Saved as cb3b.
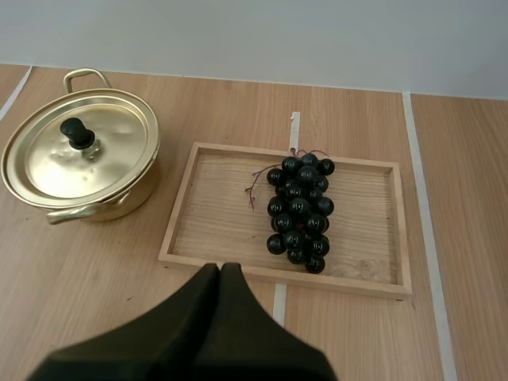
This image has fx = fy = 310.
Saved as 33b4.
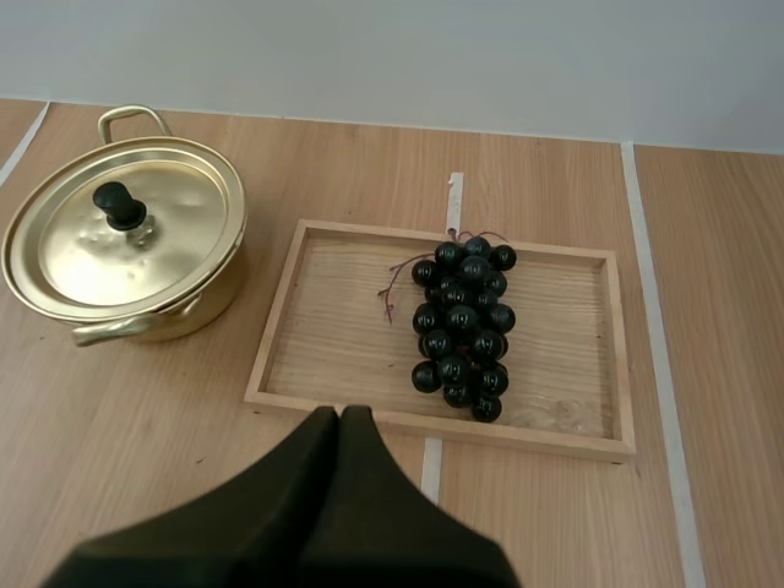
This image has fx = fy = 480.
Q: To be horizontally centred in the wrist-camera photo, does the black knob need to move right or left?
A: right
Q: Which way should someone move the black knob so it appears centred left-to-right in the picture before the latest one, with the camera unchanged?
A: right
